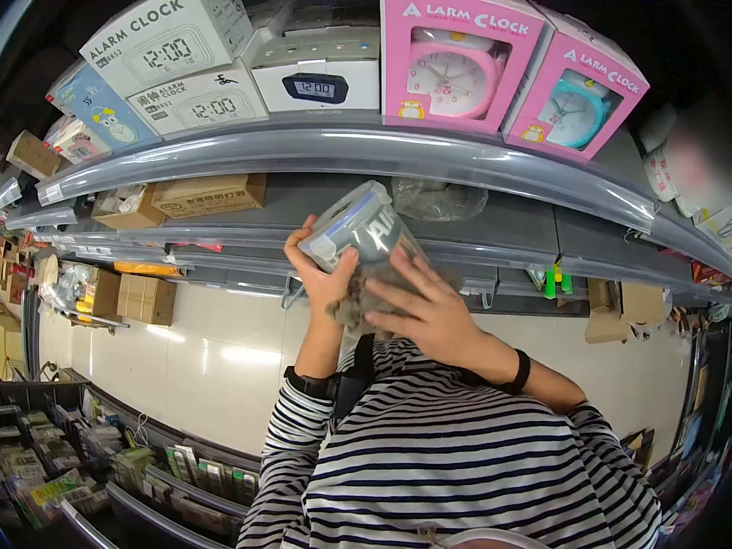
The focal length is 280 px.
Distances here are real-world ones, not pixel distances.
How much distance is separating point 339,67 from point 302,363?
33.6cm

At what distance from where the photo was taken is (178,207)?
504 millimetres

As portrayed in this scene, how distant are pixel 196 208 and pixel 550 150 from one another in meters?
0.636

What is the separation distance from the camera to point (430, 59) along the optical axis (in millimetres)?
178

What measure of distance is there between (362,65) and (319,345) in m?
0.309

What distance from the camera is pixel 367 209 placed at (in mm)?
307

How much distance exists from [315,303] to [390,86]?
0.843 feet

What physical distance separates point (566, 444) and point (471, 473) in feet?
0.335

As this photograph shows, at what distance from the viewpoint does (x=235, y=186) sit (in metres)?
0.475

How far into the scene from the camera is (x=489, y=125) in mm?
221

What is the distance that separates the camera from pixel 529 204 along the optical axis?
51.3cm

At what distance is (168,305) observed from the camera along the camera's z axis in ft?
4.127

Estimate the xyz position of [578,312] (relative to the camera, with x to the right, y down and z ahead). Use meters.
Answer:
(1.118, 0.195, 1.154)

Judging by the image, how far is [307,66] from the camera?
0.180 metres

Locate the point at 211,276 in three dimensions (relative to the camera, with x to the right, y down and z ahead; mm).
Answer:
(-783, 10, 1273)

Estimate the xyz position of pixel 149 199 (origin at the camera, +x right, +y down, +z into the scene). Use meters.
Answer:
(-0.489, -0.172, 0.481)

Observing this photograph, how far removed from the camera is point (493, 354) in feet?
1.026
